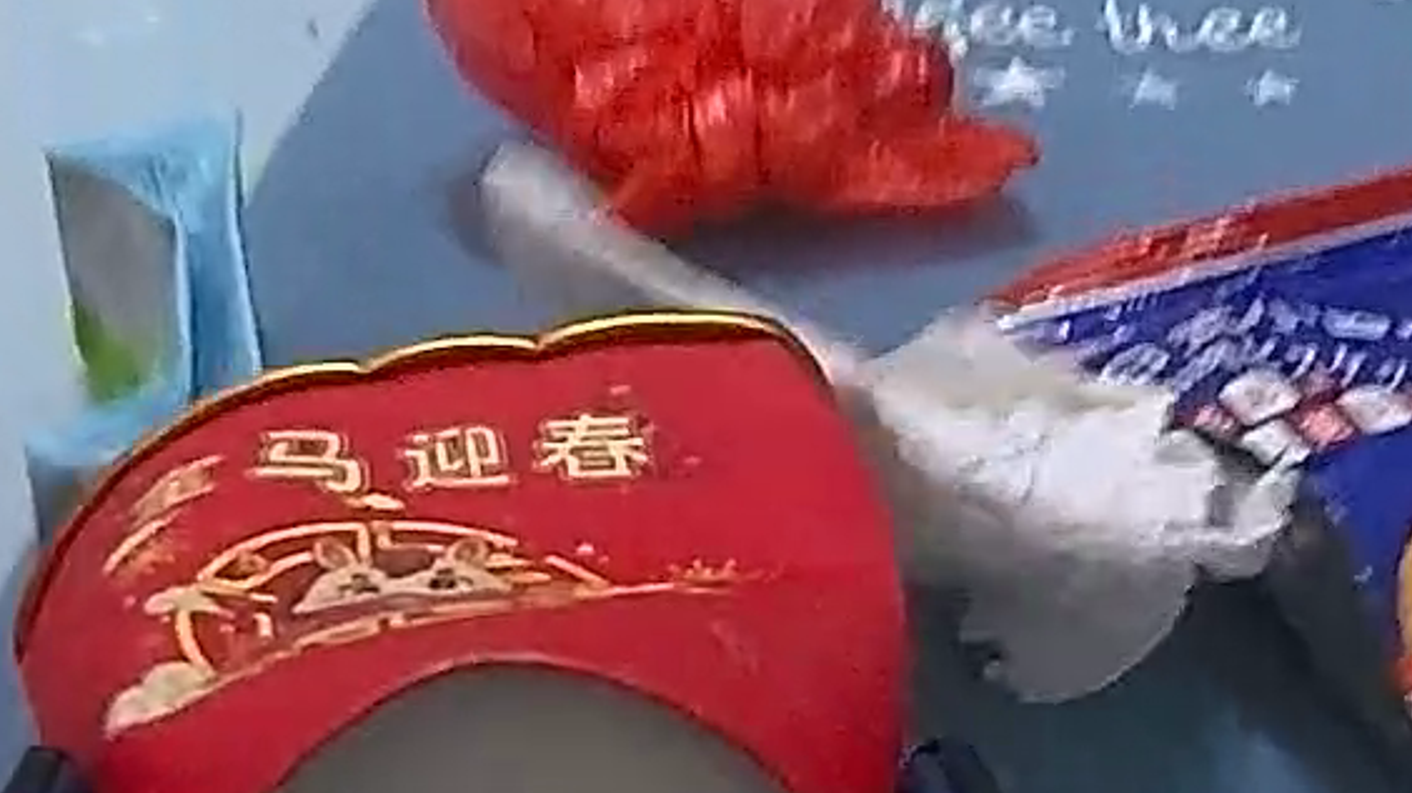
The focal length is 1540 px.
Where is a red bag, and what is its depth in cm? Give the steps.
Pixel: (719, 78)
Edges: (463, 75), (956, 79)
Size in the image = √((956 - 463)² + (79 - 75)²) = 493 px
Physical size ≈ 9.8 cm
Depth = focal length · physical size / size in the image = 1540 · 9.8 / 493 = 30.6 cm
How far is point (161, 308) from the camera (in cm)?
25.5
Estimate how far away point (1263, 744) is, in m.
0.181
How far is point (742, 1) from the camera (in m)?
0.283
